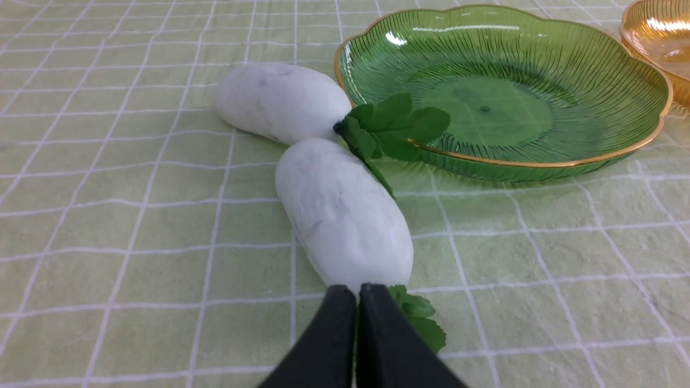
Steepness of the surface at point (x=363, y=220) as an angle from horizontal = 18°
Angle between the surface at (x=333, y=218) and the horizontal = 28°
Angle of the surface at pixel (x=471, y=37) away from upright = 43°
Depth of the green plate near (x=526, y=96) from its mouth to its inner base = 1.5 inches
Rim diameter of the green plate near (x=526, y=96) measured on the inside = 9.1 inches
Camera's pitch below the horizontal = 42°
